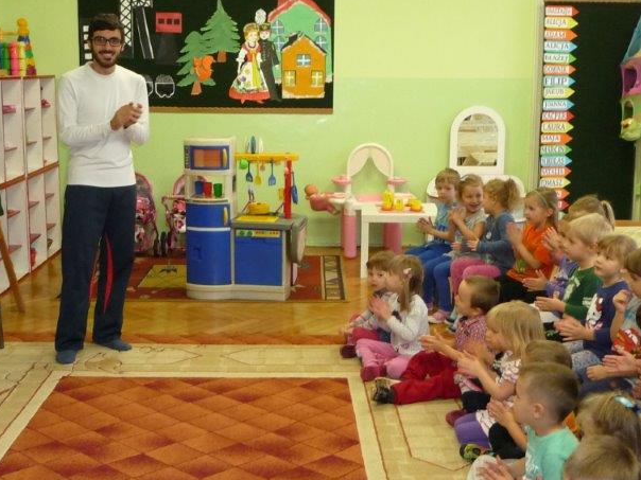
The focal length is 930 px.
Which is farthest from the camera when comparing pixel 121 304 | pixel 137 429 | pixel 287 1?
pixel 287 1

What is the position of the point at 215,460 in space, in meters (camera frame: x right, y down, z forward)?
(-0.40, 0.84, 3.54)

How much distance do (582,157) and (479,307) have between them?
154 inches

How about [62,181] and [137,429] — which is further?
[62,181]

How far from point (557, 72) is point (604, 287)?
160 inches

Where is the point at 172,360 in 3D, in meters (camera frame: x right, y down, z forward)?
(-0.75, 0.61, 4.71)

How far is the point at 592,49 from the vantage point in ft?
24.0

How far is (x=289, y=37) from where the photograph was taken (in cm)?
730

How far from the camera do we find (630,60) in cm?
716

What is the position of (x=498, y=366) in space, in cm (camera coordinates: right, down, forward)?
(71, 50, 369)

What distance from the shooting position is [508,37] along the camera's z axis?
7.33 m

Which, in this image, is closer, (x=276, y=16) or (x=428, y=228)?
(x=428, y=228)

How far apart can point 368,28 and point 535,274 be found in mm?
3277

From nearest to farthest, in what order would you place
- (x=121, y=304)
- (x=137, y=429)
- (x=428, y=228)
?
1. (x=137, y=429)
2. (x=121, y=304)
3. (x=428, y=228)

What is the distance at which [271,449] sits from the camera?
3.64m

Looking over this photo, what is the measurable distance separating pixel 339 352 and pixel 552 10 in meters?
3.77

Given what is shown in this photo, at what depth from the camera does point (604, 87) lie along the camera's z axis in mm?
7393

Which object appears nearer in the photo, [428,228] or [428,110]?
[428,228]

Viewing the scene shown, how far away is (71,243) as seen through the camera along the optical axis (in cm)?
454

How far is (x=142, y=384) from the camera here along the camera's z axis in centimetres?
437

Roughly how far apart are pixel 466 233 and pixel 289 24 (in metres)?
2.79

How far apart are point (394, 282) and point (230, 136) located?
3210 mm

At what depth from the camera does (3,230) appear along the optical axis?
20.6 feet
